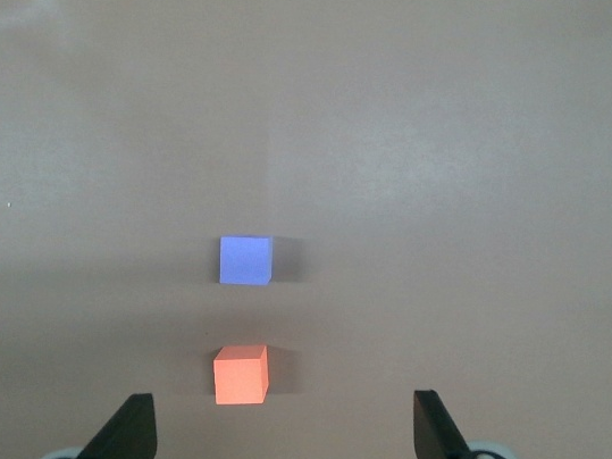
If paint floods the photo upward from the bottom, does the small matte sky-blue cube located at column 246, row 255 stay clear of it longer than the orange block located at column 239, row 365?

yes

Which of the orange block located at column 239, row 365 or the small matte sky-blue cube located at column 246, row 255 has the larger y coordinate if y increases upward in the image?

the small matte sky-blue cube

